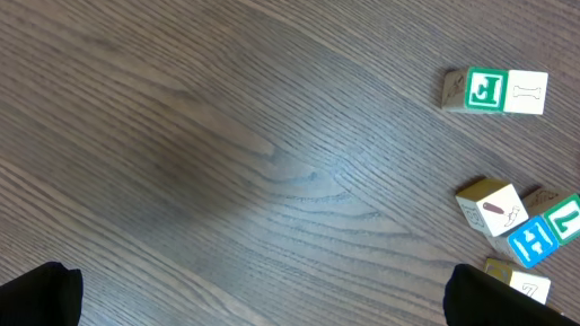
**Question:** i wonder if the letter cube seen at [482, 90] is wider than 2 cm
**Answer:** Yep.

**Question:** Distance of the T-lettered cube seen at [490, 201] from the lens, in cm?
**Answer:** It's 27.0 cm away.

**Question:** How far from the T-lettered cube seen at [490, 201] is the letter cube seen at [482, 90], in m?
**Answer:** Roughly 0.082 m in a straight line.

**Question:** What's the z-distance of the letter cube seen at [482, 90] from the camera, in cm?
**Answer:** 26.3 cm from the camera.

